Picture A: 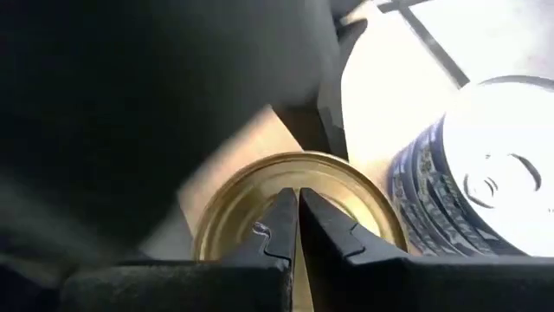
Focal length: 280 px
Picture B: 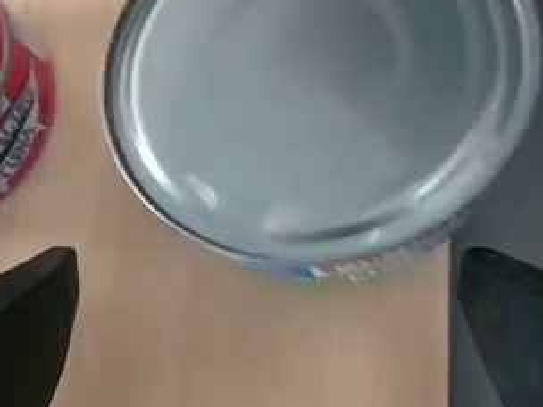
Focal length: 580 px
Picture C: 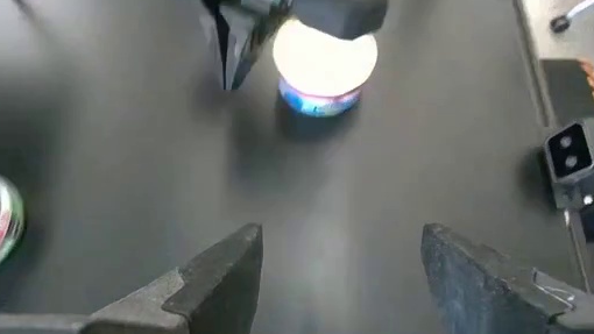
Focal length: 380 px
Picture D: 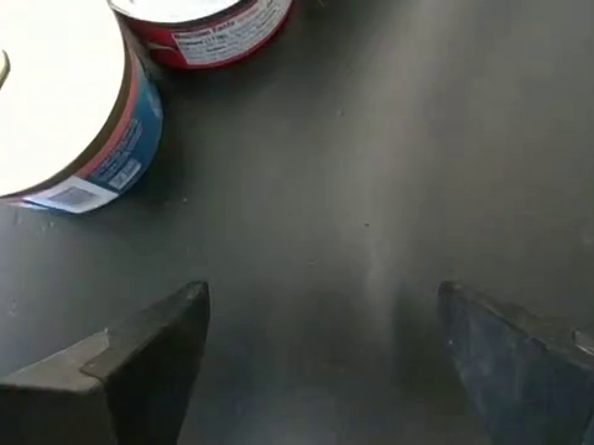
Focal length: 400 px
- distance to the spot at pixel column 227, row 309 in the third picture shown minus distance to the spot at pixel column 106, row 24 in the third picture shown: -12 inches
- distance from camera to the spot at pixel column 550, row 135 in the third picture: 13 inches
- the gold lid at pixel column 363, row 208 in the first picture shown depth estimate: 4 inches
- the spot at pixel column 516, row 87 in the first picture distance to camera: 5 inches
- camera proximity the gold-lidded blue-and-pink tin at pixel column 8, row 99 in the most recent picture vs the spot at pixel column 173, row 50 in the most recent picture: the gold-lidded blue-and-pink tin at pixel column 8, row 99 in the most recent picture
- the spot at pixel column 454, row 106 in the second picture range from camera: 4 inches
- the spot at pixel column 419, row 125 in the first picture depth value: 7 inches
